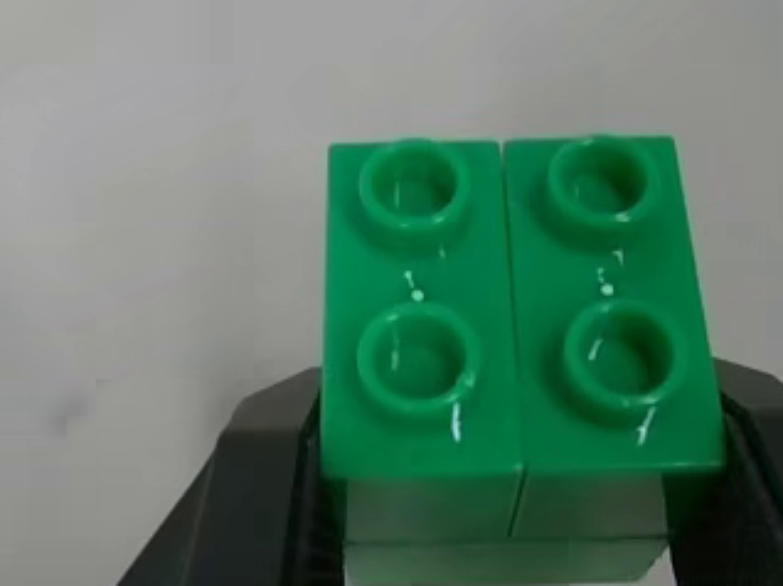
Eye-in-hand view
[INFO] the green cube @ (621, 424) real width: 1.6 cm.
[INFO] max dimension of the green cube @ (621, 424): 3.7 cm.
